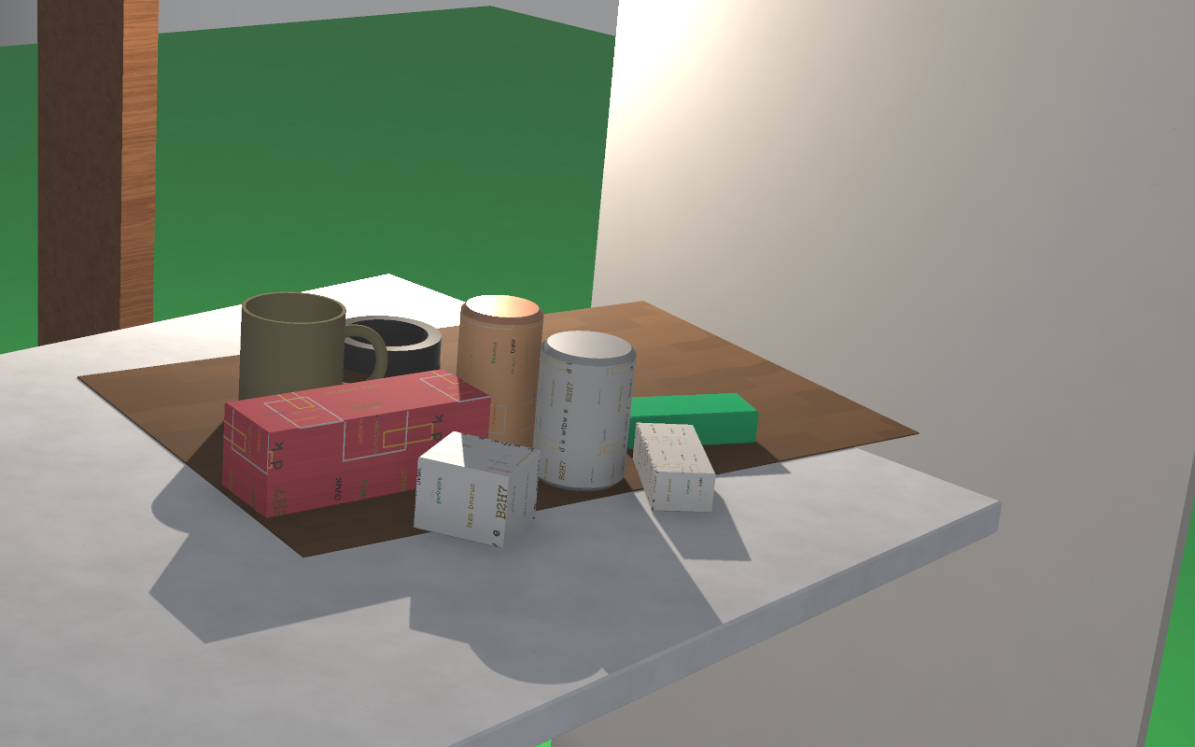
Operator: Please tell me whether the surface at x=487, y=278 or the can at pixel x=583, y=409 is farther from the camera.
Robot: The surface at x=487, y=278
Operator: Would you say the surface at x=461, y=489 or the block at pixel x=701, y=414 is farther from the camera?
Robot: The block at pixel x=701, y=414
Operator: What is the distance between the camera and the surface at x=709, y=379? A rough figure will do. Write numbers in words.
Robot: Six feet
